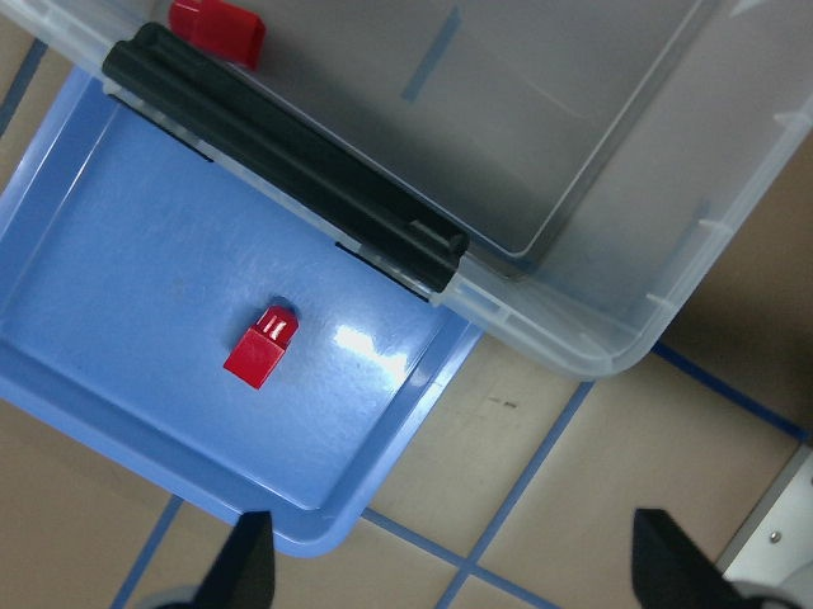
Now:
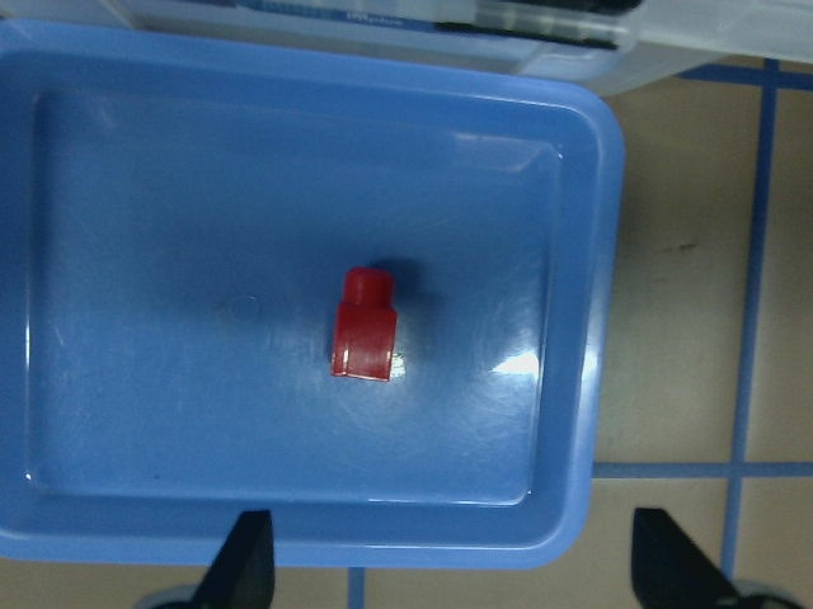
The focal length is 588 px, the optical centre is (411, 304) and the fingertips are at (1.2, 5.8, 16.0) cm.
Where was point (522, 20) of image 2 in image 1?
[382, 264]
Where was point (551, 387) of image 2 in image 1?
[369, 447]
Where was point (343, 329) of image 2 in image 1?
[245, 343]
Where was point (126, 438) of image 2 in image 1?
[72, 332]
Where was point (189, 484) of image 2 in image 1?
[98, 383]
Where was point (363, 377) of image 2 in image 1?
[242, 380]
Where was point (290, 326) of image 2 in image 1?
[218, 319]
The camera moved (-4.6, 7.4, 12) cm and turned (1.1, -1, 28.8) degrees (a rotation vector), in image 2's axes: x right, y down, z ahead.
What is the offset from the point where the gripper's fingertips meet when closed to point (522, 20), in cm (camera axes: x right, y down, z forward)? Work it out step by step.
Match in image 1: (382, 264)
Lens distortion: small
Without the rotation = (382, 264) rotated by (-1.1, 1, -28.8) degrees = (379, 291)
Shift in y = 291 - 20 = 271 px
Pixels from centre = 291 - 304 = -13 px
Depth = (focal length * move down - pixels from centre * move ahead) / shift = (588 * 7.4 - (-13) * 12) / 271 = (4351.2 - (-156)) / 271 = 4507.2 / 271 = 16.6 cm
Right of the camera = (x - centre x) * depth / focal length = (522 - 411) * 16.6 / 588 = 3.1 cm
Down from the camera = (y - centre y) * depth / focal length = (20 - 304) * 16.6 / 588 = -8.0 cm
From the fingertips = (right, down, depth) - fingertips = (3.1, -8.0, 16.6) - (1.2, 5.8, 16.0) = (1.9, -13.8, 0.6) cm
Would closing now pinch that exact spot? no
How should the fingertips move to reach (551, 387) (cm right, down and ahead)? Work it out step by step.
Match in image 1: (369, 447)
Lens distortion: small
Without the rotation = (369, 447) rotated by (-1.1, 1, -28.8) degrees = (456, 459)
Shift in x = 456 - 551 = -95 px
Pixels from centre = 456 - 411 = 45 px
Depth = (focal length * move right - pixels from centre * move ahead) / shift = (588 * (-4.6) - 45 * 12) / (-95) = (-2704.8 - 540) / (-95) = -3244.8 / (-95) = 34.2 cm
Right of the camera = (x - centre x) * depth / focal length = (551 - 411) * 34.2 / 588 = 8.1 cm
Down from the camera = (y - centre y) * depth / focal length = (387 - 304) * 34.2 / 588 = 4.8 cm
From the fingertips = (right, down, depth) - fingertips = (8.1, 4.8, 34.2) - (1.2, 5.8, 16.0) = (6.9, -1.0, 18.2) cm
Would closing now pinch that exact spot? no
